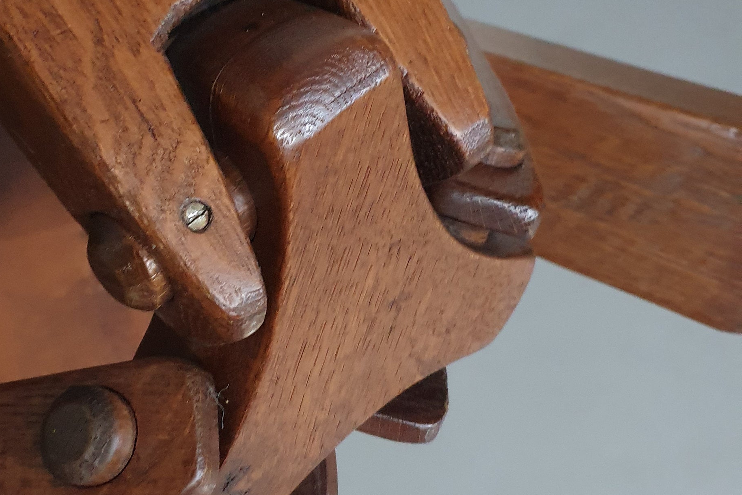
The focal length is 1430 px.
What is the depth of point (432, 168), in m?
0.413
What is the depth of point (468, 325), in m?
0.424
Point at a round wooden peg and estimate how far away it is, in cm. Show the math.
Location: (88, 436)
Opposite edges: (68, 483), (108, 389)
Apparent size = √((108 − 68)² + (483 − 389)²) = 102 px
Real size ≈ 2.5 cm
Distance = focal length × real size / apparent size = 1430 × 2.5 / 102 = 35.0 cm
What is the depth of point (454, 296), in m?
0.412
